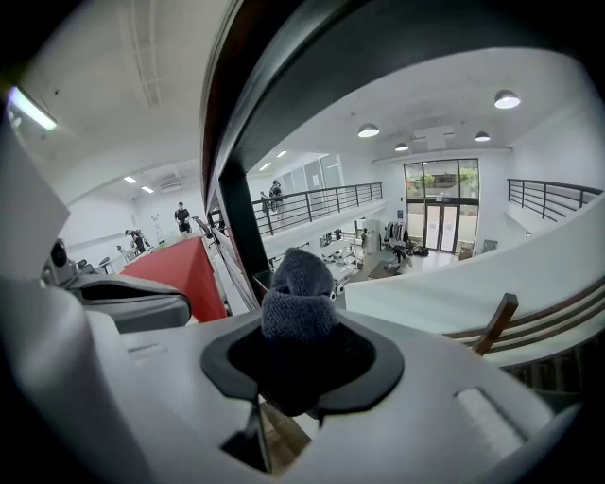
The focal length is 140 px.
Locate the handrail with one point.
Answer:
(309, 194)

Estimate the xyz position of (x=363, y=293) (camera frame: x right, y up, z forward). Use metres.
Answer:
(0.875, -0.864, 2.033)

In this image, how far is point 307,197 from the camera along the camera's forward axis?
3825 millimetres

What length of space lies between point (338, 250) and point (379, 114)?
16.111 feet

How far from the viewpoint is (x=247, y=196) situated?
0.182m

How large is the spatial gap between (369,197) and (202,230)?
676.6cm

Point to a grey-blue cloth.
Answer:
[296, 283]

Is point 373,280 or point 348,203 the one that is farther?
point 348,203

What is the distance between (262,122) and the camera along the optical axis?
0.101 m

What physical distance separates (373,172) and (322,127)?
3941mm

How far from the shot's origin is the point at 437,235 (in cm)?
551.8

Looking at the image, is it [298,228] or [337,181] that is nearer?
[298,228]

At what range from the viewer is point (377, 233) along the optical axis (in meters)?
7.656

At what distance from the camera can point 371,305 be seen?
1953 mm

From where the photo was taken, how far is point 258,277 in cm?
20.2

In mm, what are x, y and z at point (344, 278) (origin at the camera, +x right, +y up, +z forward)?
(1499, -1619, 5424)

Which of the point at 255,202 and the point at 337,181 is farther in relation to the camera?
the point at 337,181

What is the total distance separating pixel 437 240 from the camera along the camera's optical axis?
556.7cm

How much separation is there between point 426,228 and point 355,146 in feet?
16.895
